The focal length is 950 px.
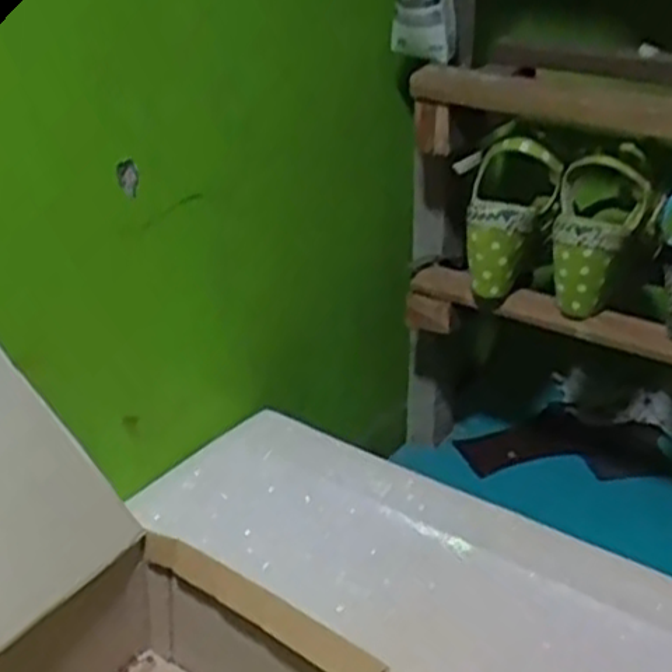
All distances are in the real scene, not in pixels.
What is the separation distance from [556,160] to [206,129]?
29.9cm

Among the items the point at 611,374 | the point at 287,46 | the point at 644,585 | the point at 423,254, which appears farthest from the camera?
the point at 611,374

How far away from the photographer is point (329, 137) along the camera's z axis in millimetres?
928

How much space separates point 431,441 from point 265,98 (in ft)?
1.44

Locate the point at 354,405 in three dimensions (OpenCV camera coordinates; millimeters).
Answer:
(21, 76, 1039)

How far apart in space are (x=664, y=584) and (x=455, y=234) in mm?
401

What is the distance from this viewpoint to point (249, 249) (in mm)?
913

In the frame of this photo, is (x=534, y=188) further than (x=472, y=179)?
Yes

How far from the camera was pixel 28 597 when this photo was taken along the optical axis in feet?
1.78

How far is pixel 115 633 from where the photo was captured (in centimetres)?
62.5

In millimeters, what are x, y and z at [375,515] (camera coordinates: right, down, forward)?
(32, 145, 761)

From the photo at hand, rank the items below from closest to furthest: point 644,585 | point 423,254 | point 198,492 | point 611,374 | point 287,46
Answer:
point 644,585 → point 198,492 → point 287,46 → point 423,254 → point 611,374

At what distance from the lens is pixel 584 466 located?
102.6cm

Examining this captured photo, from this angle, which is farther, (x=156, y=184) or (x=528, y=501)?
(x=528, y=501)

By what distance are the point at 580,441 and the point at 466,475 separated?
15.6cm

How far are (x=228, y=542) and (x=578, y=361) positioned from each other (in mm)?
574

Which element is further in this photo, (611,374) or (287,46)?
(611,374)

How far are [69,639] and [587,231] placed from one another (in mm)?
500

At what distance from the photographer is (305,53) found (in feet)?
2.87

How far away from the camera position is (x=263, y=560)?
0.75 metres

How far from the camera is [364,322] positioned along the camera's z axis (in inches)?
40.30

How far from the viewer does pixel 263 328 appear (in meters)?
0.97

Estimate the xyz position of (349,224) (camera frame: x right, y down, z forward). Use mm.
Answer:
(14, -114, 980)
